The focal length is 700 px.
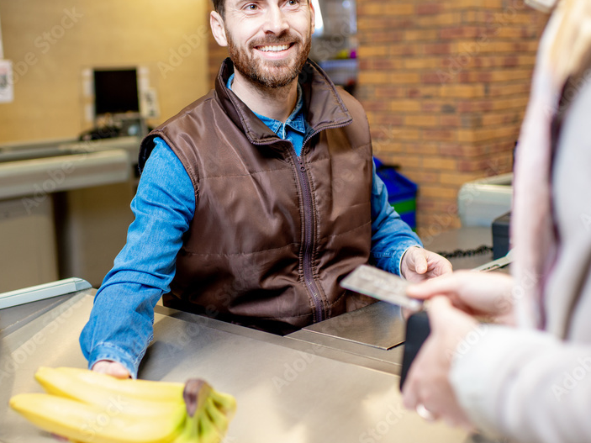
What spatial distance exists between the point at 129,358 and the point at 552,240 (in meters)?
0.80

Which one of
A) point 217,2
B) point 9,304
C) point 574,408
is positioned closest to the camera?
point 574,408

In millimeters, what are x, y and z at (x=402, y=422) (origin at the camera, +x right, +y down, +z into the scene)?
(148, 280, 994)

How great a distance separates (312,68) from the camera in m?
1.85

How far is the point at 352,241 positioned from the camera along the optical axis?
171 cm

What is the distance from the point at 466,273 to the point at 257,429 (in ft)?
1.37

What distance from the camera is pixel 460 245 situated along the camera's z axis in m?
2.36

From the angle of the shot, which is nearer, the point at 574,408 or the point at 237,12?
the point at 574,408

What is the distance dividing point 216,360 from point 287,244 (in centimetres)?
44

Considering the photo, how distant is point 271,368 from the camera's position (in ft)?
3.85

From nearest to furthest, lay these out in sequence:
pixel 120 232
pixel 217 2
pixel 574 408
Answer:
pixel 574 408
pixel 217 2
pixel 120 232

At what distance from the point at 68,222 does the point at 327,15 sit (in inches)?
93.3

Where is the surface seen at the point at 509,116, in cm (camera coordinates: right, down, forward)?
(138, -68, 459)

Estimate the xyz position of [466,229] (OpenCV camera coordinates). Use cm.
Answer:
(63, 3, 260)

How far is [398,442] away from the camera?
947 millimetres

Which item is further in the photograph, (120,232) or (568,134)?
(120,232)

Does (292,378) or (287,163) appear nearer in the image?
(292,378)

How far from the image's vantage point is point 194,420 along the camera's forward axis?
0.86 meters

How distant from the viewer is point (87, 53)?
21.7ft

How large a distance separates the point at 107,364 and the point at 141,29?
644cm

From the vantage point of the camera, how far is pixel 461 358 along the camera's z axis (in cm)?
58

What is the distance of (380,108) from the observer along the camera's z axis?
15.1ft

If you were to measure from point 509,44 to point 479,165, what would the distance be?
788 mm
